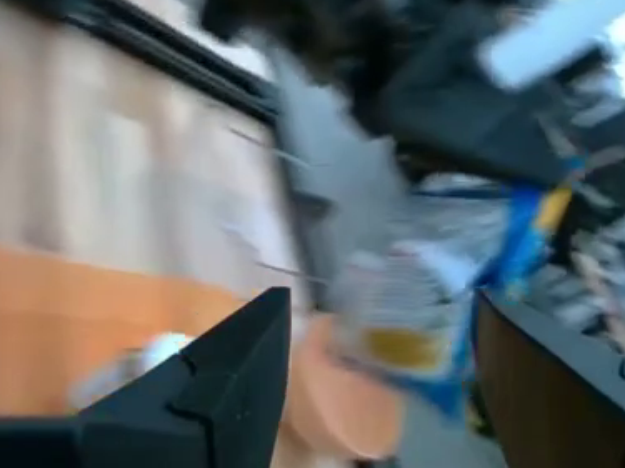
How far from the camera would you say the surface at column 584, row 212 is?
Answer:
Around 126.6 inches
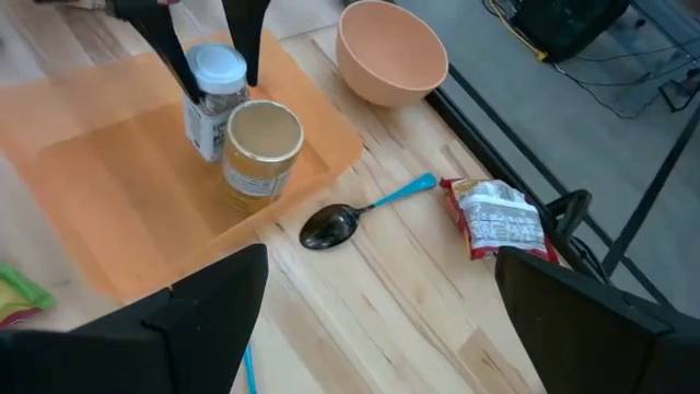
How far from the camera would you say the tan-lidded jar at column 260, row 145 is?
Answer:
Around 10.6 inches
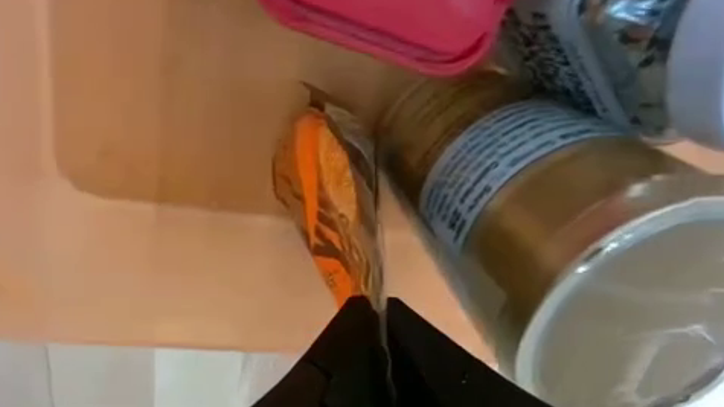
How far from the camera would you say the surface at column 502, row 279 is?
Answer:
Around 4.1 inches
